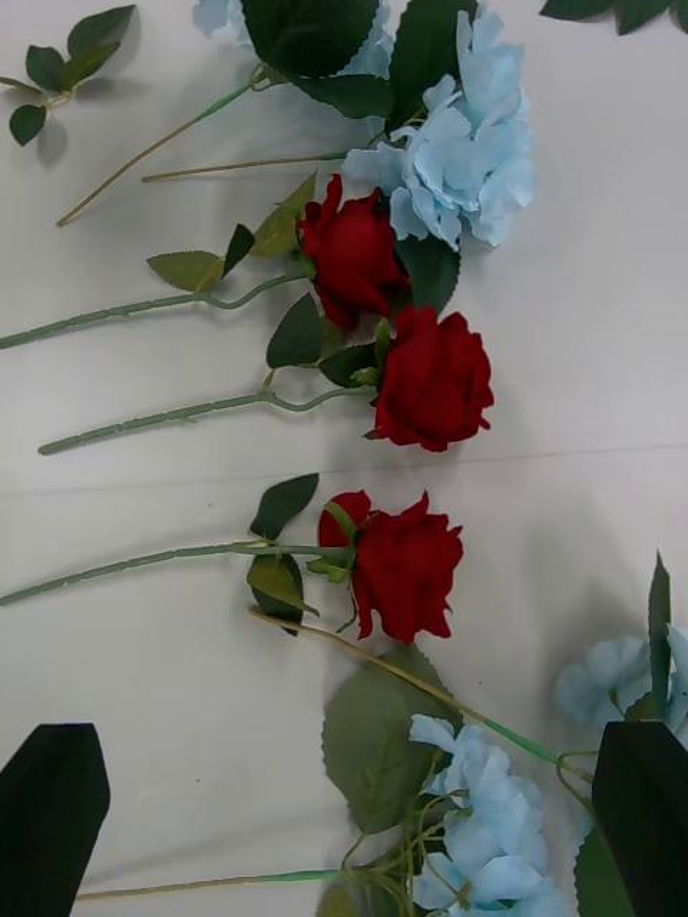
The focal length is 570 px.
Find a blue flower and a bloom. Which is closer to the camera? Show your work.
Blue flower: at (609, 679), depth ≈ 33.8 cm
Bloom: at (409, 568), depth ≈ 30.4 cm
Comparison: 30.4 < 33.8
Answer: bloom
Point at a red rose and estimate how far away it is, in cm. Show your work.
Pixel: (354, 262)
Opposite edges: (329, 184), (371, 311)
Apparent size = √((371 - 329)² + (311 - 184)²) = 134 px
Actual size ≈ 8.2 cm
Depth = focal length · actual size / apparent size = 570 · 8.2 / 134 = 34.9 cm
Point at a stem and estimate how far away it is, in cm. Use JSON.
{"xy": [264, 396], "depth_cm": 39.0}
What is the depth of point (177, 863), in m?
0.340
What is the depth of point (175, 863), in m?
0.340
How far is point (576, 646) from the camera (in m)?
0.347
